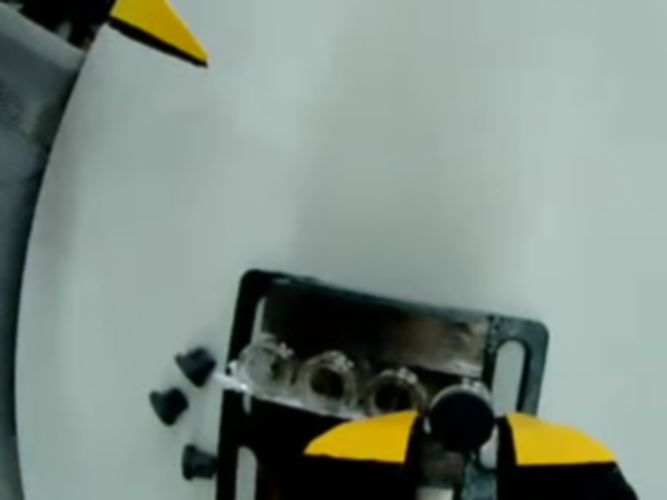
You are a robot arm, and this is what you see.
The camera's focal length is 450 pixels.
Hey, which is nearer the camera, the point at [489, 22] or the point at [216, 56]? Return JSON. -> {"value": "point at [489, 22]"}
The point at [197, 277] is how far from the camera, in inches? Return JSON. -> {"value_in": 8.8}
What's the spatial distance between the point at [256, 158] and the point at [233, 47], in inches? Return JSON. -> {"value_in": 2.9}
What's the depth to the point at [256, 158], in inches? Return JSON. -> {"value_in": 8.8}
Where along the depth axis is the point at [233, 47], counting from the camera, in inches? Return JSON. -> {"value_in": 9.4}
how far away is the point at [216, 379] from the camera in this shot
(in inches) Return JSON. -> {"value_in": 8.4}
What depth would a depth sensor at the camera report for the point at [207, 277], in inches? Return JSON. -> {"value_in": 8.7}
